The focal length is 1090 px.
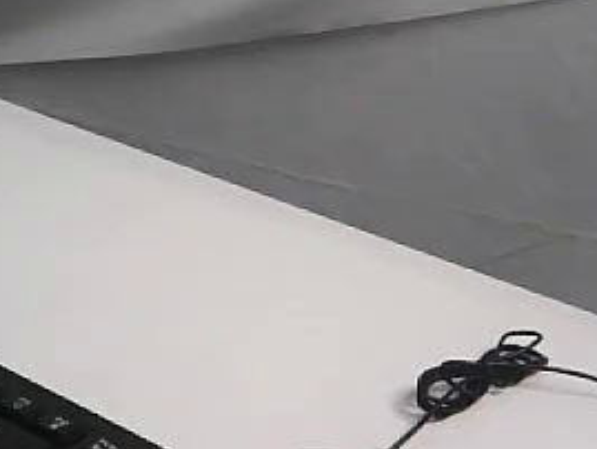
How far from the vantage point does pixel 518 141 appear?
1.03 m

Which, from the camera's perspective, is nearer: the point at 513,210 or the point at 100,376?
the point at 100,376

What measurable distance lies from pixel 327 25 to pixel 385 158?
14.4 cm

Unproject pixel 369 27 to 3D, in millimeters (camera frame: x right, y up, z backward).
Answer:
(70, 191, -1077)

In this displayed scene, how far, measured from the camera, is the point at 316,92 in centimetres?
112.8

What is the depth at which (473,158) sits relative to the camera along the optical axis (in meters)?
1.06

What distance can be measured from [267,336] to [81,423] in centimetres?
18.9

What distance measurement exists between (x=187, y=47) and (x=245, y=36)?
0.07m

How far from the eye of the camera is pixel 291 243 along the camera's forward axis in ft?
2.28

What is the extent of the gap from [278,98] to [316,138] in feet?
0.19

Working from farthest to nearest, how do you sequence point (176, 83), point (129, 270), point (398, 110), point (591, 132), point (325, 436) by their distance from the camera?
1. point (176, 83)
2. point (398, 110)
3. point (591, 132)
4. point (129, 270)
5. point (325, 436)

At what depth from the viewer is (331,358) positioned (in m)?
0.57

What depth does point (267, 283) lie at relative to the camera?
63.6 cm

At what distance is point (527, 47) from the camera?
1.00 metres

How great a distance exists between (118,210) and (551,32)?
1.579 ft

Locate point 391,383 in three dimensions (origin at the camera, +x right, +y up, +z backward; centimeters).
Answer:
(4.8, -8.2, -56.0)

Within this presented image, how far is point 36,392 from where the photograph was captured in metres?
0.42

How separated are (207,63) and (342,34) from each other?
6.56 inches

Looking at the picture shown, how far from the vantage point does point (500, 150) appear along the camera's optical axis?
1.04 m

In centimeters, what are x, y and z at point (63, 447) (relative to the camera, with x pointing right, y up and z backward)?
(-8.3, -7.9, -38.6)

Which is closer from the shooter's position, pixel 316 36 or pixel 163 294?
pixel 163 294

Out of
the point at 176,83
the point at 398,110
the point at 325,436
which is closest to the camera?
the point at 325,436

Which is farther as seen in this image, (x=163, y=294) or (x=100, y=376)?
(x=163, y=294)
